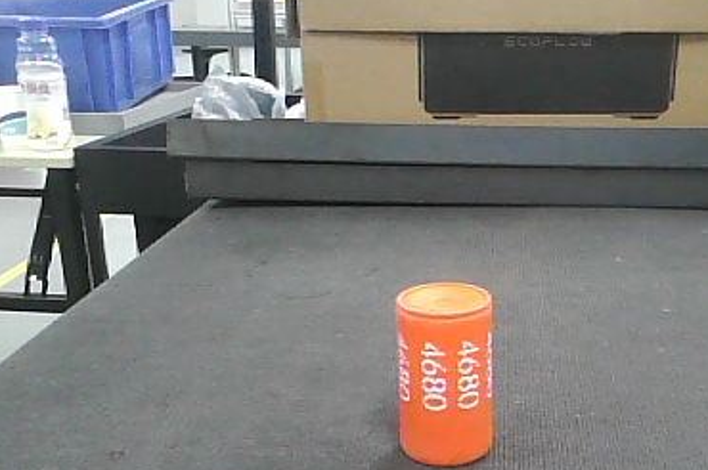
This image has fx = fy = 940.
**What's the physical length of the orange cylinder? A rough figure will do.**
I'd put the orange cylinder at 9 cm.

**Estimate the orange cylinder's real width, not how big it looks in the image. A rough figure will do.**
It measures about 4 cm.

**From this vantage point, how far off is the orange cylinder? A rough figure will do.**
44 cm or so.

